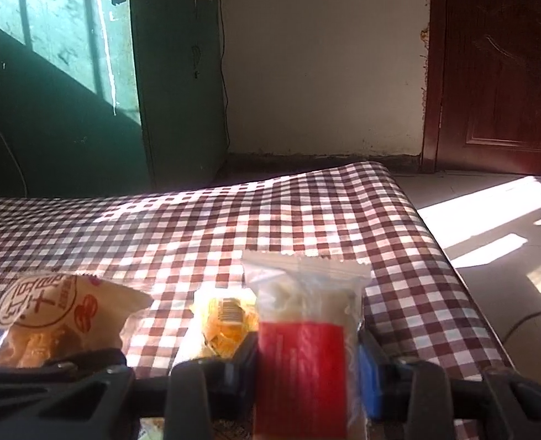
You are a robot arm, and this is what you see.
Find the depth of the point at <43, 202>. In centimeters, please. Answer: About 73 cm.
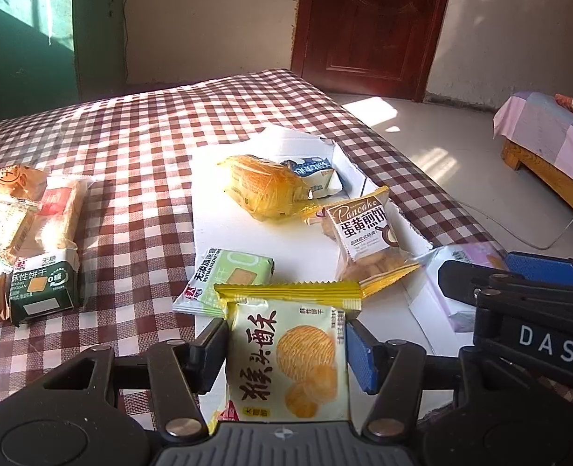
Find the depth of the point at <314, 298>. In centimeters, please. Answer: About 15 cm.
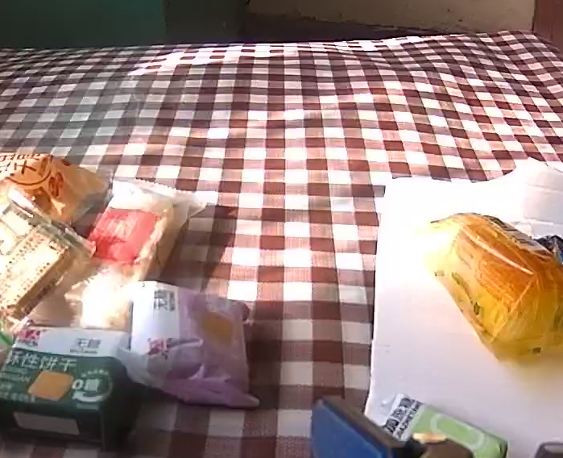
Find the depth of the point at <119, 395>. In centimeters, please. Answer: About 23 cm.
